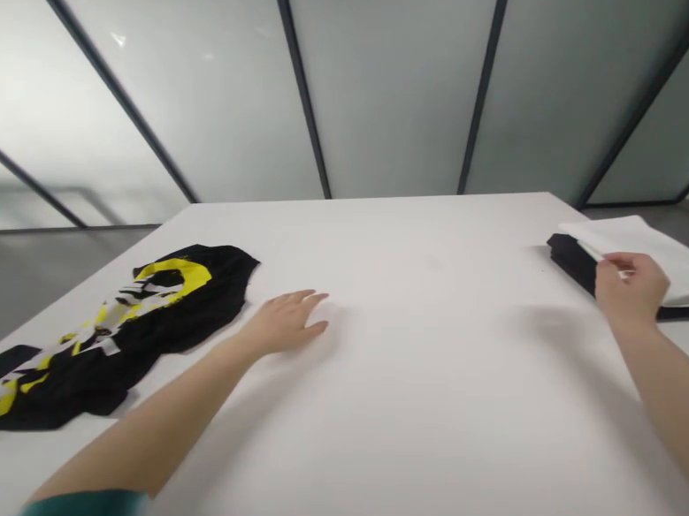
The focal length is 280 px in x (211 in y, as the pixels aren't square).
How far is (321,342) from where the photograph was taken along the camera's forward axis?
415mm

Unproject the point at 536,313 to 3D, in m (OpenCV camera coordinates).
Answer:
(0.323, 0.125, 0.414)

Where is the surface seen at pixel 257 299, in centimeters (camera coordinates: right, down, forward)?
(-15.9, 10.5, 54.3)

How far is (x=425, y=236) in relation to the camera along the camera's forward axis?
2.080 feet

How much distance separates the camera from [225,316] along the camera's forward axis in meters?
0.512

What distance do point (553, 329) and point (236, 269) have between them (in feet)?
2.038

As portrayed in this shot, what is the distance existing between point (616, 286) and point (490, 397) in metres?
0.239

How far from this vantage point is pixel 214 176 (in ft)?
7.155

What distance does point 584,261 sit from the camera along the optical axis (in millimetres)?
470

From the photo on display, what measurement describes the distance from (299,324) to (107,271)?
55.2 centimetres

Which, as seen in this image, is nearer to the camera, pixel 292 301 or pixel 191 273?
pixel 292 301

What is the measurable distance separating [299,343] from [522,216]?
685 mm

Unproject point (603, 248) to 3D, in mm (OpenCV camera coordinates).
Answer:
(491, -25, 457)

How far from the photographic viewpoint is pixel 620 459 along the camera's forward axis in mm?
245

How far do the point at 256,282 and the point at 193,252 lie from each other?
0.219 metres

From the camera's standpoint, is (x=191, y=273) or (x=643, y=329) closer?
(x=643, y=329)

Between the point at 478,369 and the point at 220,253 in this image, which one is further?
the point at 220,253

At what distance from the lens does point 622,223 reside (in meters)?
0.505

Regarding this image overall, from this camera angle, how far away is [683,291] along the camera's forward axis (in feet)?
1.123

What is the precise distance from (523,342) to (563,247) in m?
0.316

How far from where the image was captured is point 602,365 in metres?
0.321
